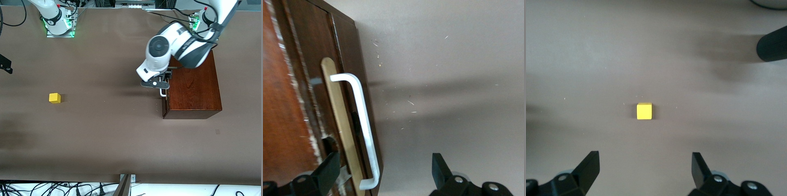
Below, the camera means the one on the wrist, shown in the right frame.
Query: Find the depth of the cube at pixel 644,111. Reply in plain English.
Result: In this image, the depth of the cube at pixel 644,111 is roughly 53 centimeters.
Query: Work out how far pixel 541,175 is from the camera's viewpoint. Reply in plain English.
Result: Pixel 541,175 is at a depth of 61 centimeters.
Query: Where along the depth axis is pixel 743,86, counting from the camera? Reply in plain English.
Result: Pixel 743,86 appears at a camera distance of 57 centimeters.
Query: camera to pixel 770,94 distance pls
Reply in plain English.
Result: Looking through the camera, pixel 770,94 is about 57 centimeters away.
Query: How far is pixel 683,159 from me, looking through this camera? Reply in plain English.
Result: In this image, the depth of pixel 683,159 is roughly 60 centimeters.
